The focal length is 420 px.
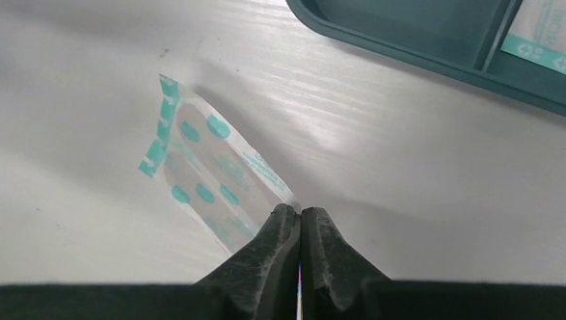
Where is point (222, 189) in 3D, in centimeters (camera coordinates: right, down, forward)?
(-2.8, 1.4, 19.8)

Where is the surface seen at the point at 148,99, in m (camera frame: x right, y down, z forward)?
(-0.063, -0.028, 0.202)

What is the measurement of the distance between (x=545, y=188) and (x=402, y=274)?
68mm

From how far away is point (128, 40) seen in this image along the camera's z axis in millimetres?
199

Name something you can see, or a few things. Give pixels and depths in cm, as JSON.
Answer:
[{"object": "divided tray", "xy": [404, 25], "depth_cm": 16.1}]

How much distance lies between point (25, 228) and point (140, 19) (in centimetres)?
13.7

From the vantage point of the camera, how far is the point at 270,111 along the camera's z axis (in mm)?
185

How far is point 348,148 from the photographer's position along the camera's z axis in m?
0.177

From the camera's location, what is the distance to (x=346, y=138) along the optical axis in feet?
0.580

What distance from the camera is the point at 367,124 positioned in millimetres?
173

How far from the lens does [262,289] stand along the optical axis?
0.252ft

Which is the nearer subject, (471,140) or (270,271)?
(270,271)

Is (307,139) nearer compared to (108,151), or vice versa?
(307,139)

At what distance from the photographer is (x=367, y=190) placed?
178 millimetres

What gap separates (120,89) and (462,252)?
0.174 m

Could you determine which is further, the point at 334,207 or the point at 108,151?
the point at 108,151

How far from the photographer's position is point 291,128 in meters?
0.183
